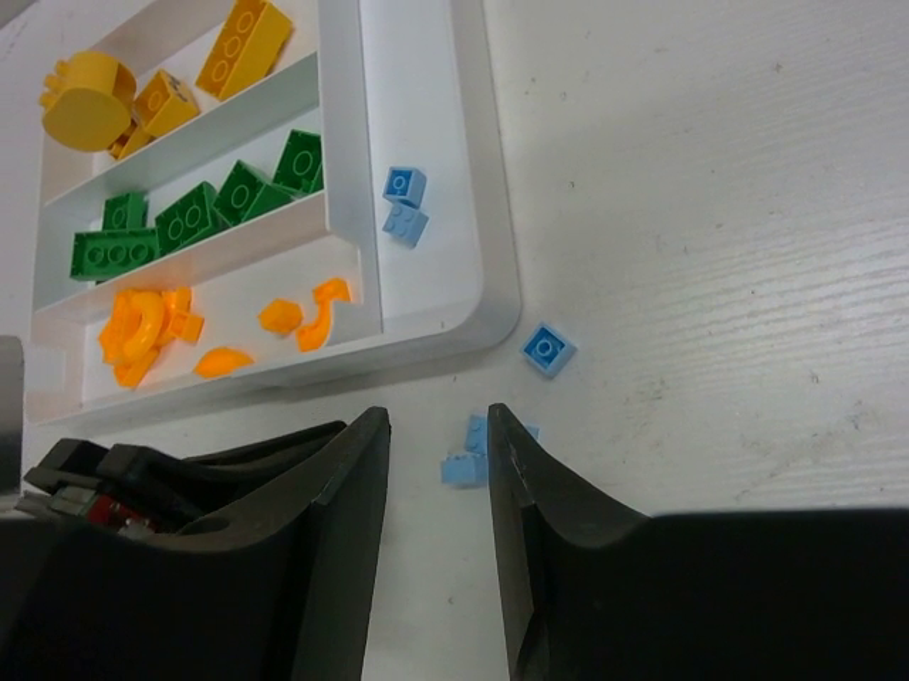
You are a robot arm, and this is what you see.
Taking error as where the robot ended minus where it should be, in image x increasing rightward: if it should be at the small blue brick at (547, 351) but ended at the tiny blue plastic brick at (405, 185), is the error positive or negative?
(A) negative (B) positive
A
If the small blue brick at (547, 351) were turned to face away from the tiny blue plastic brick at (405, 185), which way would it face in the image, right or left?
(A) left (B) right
B
